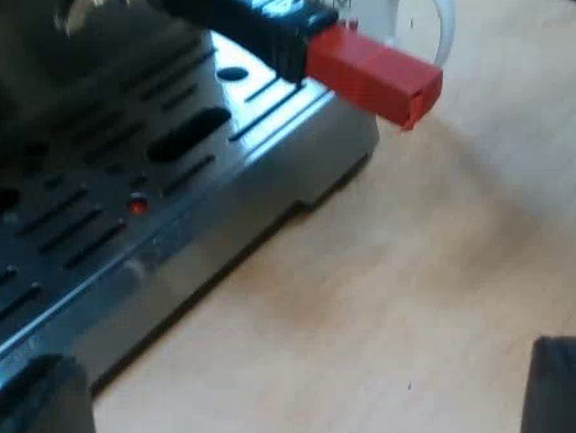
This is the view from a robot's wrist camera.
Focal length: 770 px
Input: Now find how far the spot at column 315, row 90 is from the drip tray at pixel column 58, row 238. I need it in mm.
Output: 166 mm
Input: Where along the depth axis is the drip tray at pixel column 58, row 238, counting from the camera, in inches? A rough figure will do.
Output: 14 in
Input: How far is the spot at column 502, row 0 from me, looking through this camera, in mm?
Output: 628 mm
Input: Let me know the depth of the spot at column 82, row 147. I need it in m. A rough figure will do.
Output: 0.39 m
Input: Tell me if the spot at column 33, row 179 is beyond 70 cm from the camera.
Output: no
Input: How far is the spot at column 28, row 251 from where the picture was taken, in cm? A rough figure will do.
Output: 34 cm
